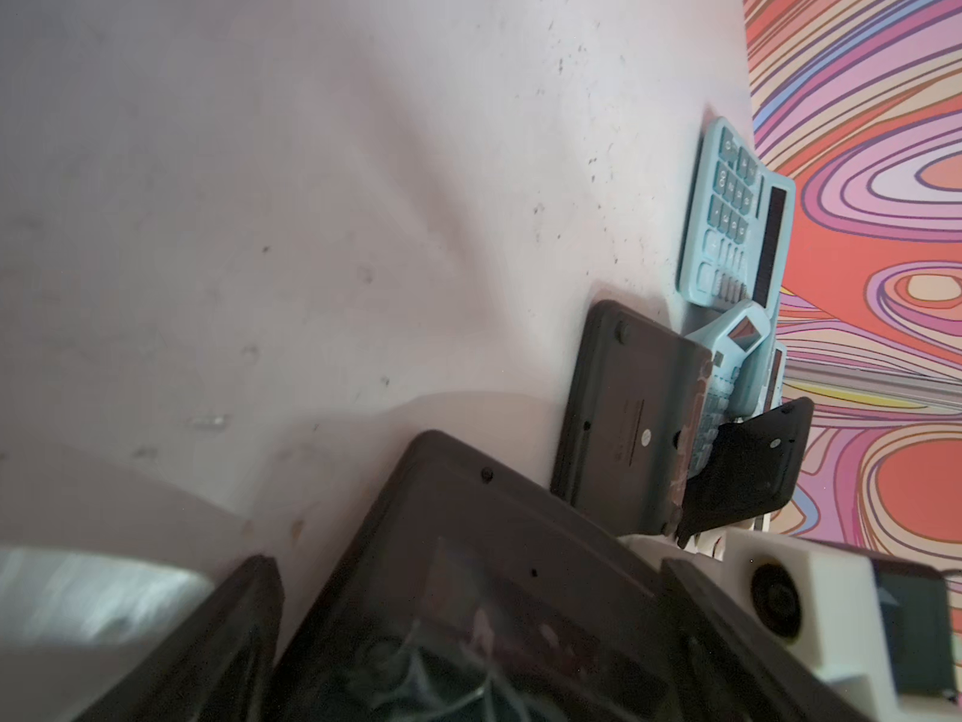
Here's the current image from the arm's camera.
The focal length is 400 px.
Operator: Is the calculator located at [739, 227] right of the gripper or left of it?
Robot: right
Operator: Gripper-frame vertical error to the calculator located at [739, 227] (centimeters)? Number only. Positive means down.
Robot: -3.0
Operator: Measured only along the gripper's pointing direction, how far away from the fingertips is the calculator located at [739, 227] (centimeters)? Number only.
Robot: 25.8
